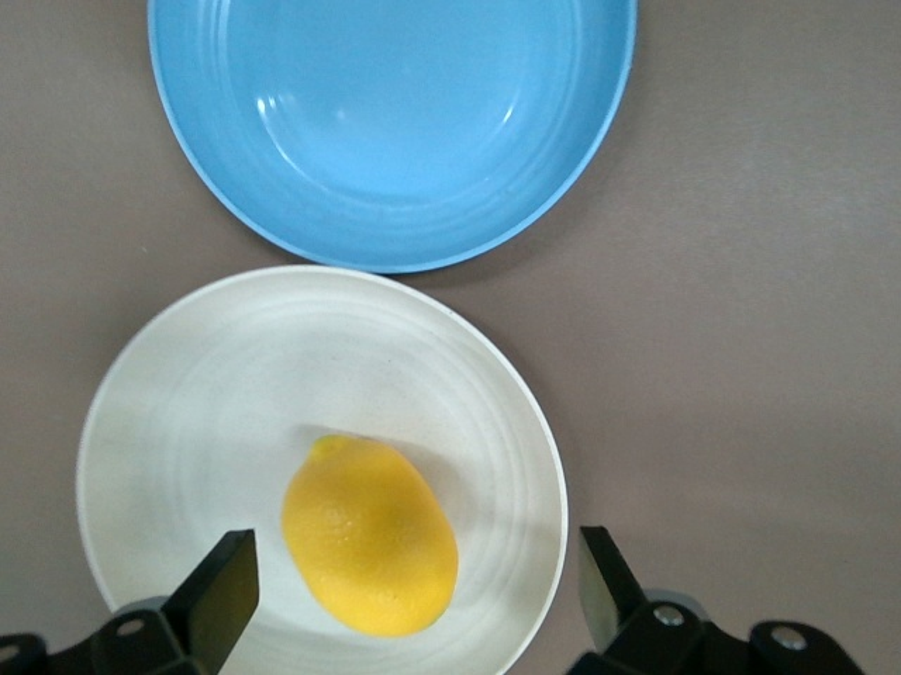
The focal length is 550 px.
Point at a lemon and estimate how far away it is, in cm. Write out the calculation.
Location: (368, 533)
Edges: (316, 442), (420, 629)
Span in the image = sqrt((420 - 316)^2 + (629 - 442)^2) = 214 px
Physical span ≈ 8.7 cm
Distance from the camera = focal length * physical span / span in the image = 550 * 8.7 / 214 = 22.4 cm
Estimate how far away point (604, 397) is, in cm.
25.7
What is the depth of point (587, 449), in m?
0.26
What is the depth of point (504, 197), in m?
0.24
